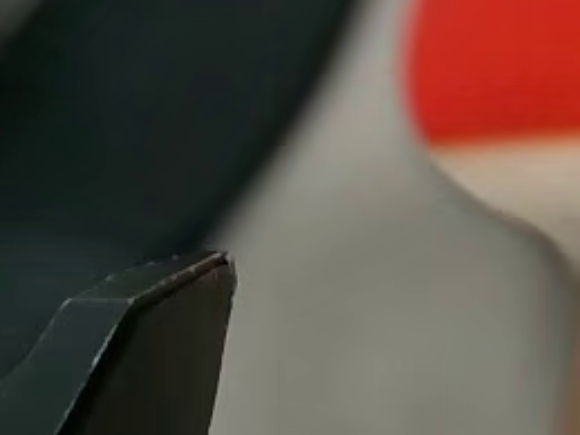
**Is it more than 10 cm from the camera to the surface at (572, 279)? Write 1 for yes and 0 for no.**
1

**Can you tell me whether the surface at (498, 243) or the surface at (213, 256) is closer to the camera?**
The surface at (213, 256)

**What's the camera depth reading for the surface at (328, 66)?**
22.0 cm

**Check: the surface at (522, 312) nearer than 9 cm to camera? Write 1 for yes and 0 for no.**
0

